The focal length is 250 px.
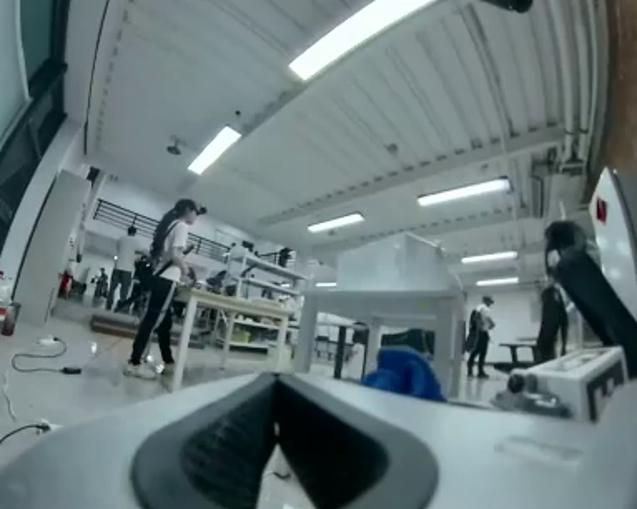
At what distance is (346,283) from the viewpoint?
3.890ft

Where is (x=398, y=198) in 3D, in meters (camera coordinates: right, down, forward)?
(1.314, -0.897, 4.078)

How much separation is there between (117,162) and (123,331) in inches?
113.32

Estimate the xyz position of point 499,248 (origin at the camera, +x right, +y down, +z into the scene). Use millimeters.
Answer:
(3783, -107, 4864)

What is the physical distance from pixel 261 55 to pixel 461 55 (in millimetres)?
1757

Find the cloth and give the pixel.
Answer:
(403, 373)

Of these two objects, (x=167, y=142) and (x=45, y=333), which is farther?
(x=167, y=142)

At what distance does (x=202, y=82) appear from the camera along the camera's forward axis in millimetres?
2098

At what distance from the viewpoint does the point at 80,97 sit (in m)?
1.742

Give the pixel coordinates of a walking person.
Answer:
(163,285)

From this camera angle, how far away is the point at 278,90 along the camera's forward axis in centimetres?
226.6

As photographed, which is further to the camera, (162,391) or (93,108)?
(93,108)

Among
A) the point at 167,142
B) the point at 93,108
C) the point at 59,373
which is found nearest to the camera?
the point at 59,373

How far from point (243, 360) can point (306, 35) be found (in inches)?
151.99

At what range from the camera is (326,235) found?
16.769ft

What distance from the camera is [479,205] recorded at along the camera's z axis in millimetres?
3962

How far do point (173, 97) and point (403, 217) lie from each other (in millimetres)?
4081

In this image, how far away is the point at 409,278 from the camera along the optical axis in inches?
36.37

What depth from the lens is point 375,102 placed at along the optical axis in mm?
2368
